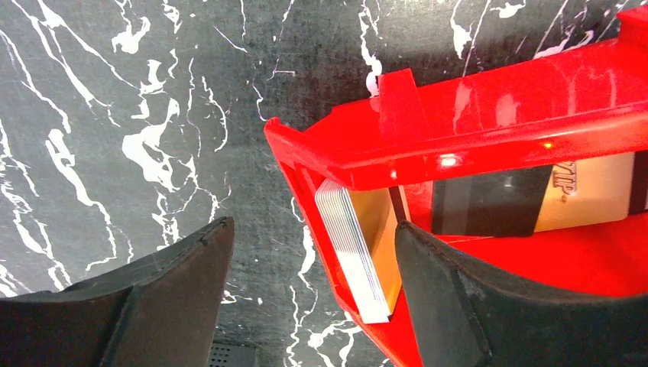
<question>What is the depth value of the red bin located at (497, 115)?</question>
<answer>The camera is 10.2 cm from the red bin located at (497, 115).</answer>
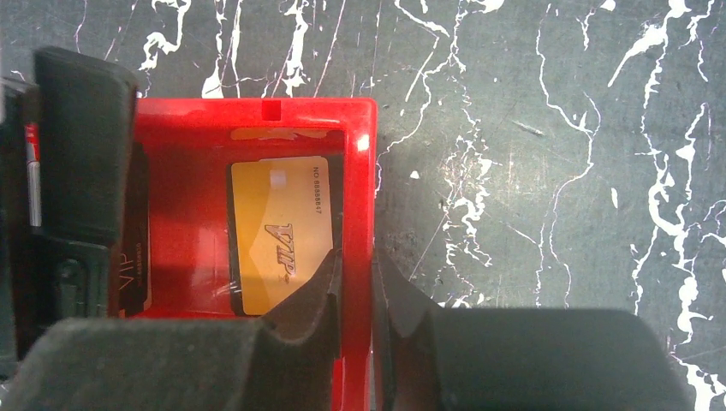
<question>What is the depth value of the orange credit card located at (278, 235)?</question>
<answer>The camera is 20.0 cm from the orange credit card located at (278, 235).</answer>
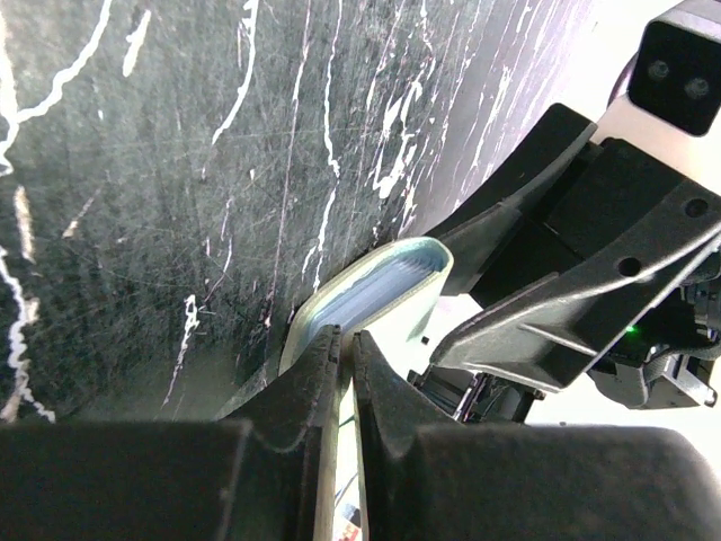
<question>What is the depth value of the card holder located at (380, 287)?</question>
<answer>The camera is 17.0 cm from the card holder located at (380, 287).</answer>
